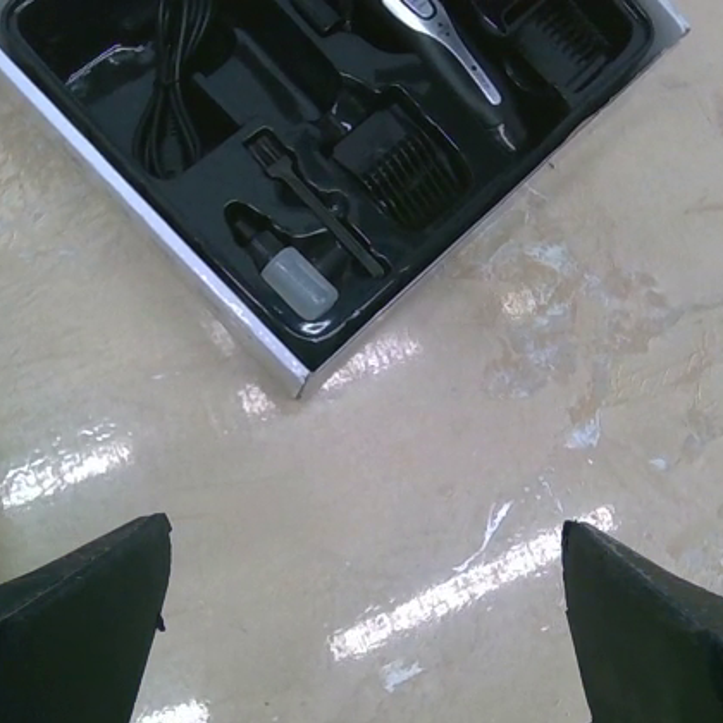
the clipper located at (444, 50) lateral side vs the fingertips = right
forward reach from the gripper tips to the comb attachment located at (398, 174) (centimeters) = 21.1
the clipper located at (444, 50) camera distance (centimeters) = 32.2
lateral move to align with the comb attachment located at (398, 174) (centimeters) = right 0.9
